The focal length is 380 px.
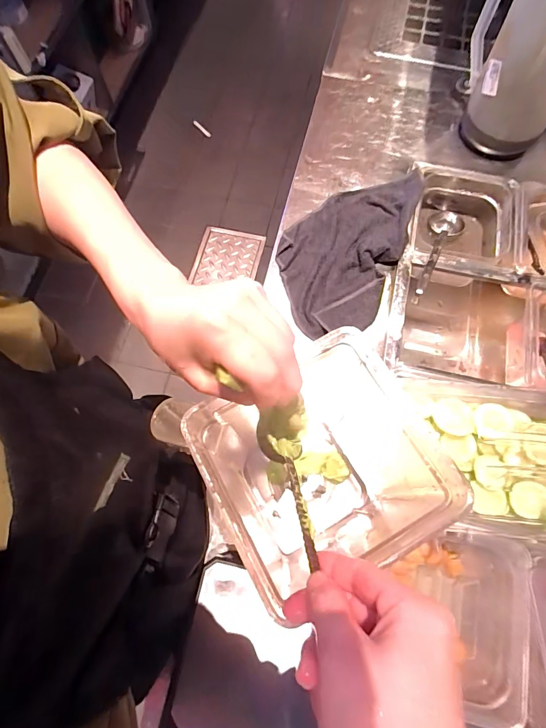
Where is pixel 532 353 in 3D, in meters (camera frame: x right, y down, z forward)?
(0.390, -0.015, 0.576)

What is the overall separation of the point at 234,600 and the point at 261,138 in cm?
182.3

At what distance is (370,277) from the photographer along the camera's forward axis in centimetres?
53.0

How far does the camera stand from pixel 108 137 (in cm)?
34.4

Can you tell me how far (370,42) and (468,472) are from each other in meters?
0.771

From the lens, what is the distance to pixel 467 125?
0.612 meters

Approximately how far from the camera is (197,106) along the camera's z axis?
1732mm

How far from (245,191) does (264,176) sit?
0.353 feet

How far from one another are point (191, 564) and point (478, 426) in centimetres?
36.8

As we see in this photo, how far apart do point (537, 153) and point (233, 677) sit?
2.876ft

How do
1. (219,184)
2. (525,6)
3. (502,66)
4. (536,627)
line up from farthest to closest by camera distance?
(219,184) → (502,66) → (525,6) → (536,627)

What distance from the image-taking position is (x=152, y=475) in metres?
0.302

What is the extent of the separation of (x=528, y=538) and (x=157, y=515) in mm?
391

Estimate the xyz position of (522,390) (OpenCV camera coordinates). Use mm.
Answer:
(303, 32, 465)

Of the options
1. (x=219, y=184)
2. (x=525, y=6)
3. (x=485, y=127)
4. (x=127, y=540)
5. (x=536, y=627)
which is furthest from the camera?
(x=219, y=184)

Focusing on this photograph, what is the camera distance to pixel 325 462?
0.422 m

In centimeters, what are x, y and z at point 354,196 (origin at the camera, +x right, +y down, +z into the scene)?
(12.5, -25.7, 58.7)

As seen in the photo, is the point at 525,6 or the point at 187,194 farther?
the point at 187,194

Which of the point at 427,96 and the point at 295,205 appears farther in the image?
the point at 427,96

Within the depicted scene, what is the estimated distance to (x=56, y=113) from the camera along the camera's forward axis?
266 mm

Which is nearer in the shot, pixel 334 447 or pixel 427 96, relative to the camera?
pixel 334 447

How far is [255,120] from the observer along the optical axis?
172.0 cm

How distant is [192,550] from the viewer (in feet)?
1.240
